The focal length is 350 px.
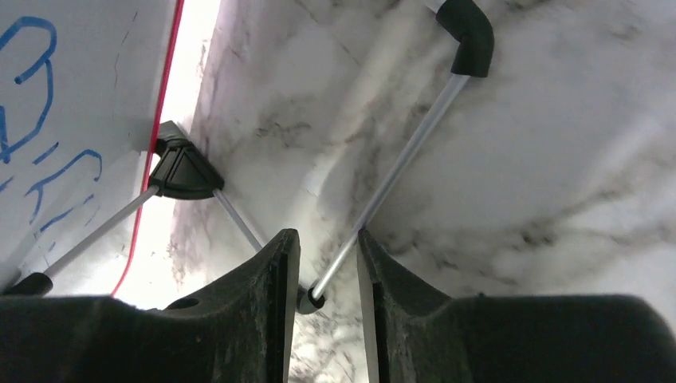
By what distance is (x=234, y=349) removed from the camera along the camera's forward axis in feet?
0.201

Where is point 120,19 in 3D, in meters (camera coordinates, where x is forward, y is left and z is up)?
(0.125, 0.080, 0.063)

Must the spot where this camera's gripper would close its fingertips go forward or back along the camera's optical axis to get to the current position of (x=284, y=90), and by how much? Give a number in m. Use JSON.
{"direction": "forward", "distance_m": 0.021}

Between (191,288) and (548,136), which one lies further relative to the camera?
(191,288)

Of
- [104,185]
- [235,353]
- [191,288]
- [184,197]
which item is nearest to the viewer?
[235,353]

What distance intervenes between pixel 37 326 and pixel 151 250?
0.335 meters

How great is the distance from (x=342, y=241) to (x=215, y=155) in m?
0.111

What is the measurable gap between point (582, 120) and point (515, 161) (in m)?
0.020

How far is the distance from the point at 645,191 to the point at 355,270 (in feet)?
0.352

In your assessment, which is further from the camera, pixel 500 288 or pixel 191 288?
pixel 191 288

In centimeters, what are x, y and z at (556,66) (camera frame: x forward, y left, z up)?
(9.6, -6.1, 3.6)

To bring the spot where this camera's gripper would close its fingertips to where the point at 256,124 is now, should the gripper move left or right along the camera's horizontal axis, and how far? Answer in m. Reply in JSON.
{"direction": "left", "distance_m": 0.041}

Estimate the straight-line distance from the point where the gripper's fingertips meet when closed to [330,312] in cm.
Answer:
4.9

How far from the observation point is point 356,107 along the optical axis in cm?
14.3

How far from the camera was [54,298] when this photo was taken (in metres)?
0.034

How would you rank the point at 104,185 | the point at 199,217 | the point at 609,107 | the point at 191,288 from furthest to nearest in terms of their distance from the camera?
1. the point at 191,288
2. the point at 199,217
3. the point at 104,185
4. the point at 609,107

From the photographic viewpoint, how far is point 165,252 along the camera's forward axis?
305mm

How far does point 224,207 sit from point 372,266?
0.492 ft

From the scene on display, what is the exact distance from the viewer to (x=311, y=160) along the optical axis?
16.6 cm

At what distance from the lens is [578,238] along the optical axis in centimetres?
10.0

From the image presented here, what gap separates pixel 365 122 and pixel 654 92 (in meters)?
0.089

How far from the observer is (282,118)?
174 millimetres

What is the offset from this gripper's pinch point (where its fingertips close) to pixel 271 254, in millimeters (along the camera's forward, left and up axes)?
(-39, 17, 0)

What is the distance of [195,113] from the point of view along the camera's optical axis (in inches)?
8.99

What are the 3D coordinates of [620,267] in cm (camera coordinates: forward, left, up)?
(9.4, -7.8, -2.0)

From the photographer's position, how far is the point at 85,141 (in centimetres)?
13.7

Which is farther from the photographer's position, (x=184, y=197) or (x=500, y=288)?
(x=184, y=197)
